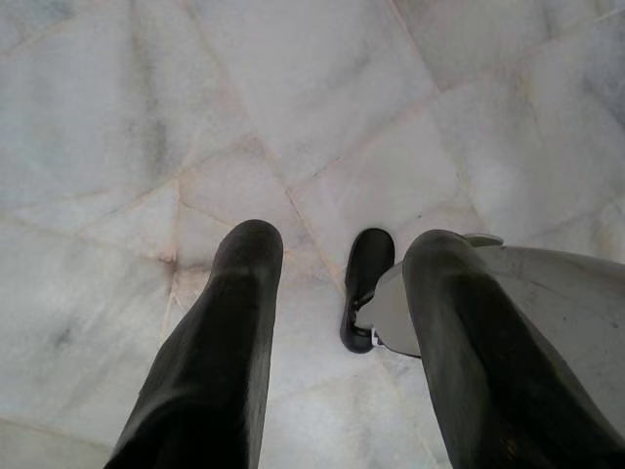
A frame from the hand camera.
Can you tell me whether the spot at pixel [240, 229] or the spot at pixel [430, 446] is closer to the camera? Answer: The spot at pixel [240, 229]
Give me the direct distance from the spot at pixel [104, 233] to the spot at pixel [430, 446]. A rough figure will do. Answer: Roughly 64 cm
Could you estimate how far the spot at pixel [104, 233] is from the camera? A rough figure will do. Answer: Roughly 65 cm
